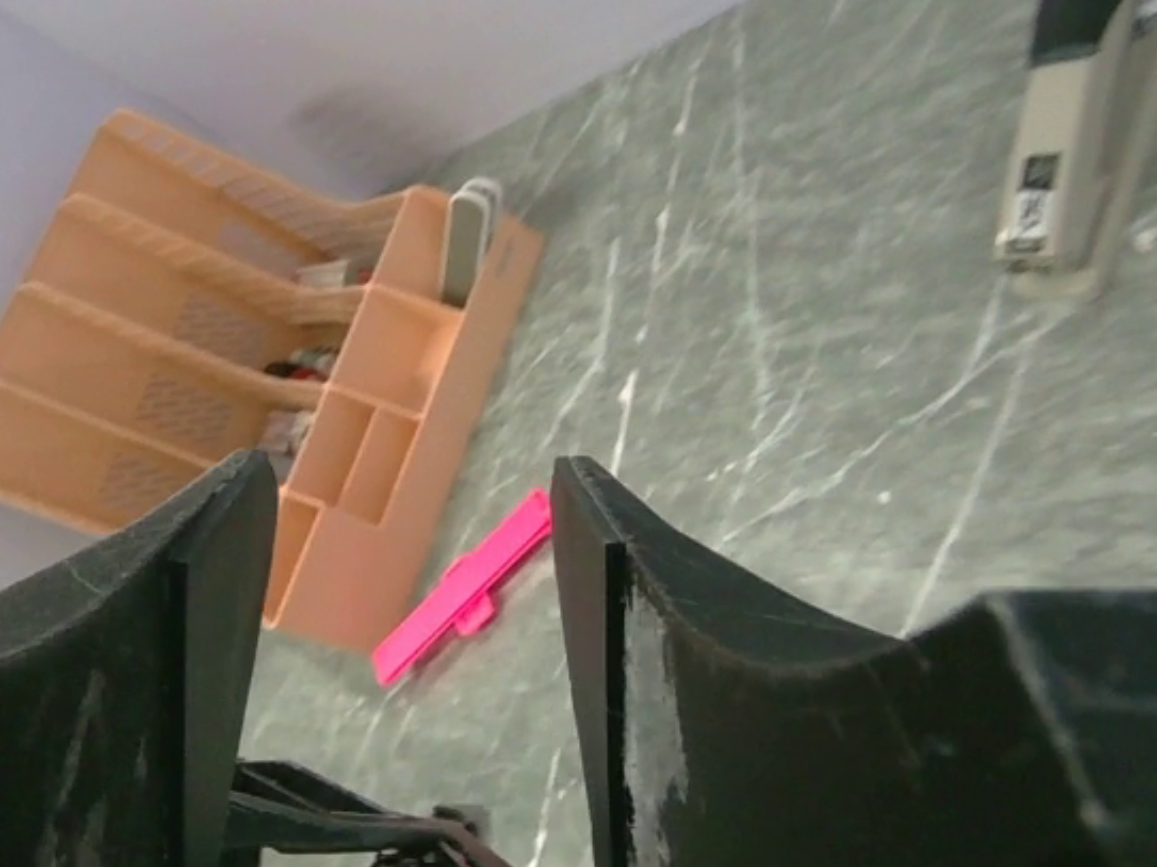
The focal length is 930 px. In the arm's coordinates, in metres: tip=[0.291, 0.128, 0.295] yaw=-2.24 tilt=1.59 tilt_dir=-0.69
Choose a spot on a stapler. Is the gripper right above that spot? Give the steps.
Stapler: pixel (1113, 18)
Where the gripper would land: (1101, 819)
Error right in the picture ≈ 0.136 m
Error up in the picture ≈ 0.250 m
Picture right, in the arm's axes = (cos(yaw), sin(yaw)) = (cos(-2.24), sin(-2.24)) = (-0.620, -0.784)
Picture up, in the arm's axes = (-sin(yaw), cos(yaw)) = (0.784, -0.620)
Move = error right × picture right + error up × picture up = 0.136 × (-0.620, -0.784) + 0.250 × (0.784, -0.620) = (0.112, -0.262) m
Goal = tip + move = (0.291, 0.128) + (0.112, -0.262) = (0.403, -0.134) m
Distance to move = √(0.112² + (-0.262)²) = 0.285 m
Lined up (within 0.02 m)? 0.285 ≥ 0.02, so no
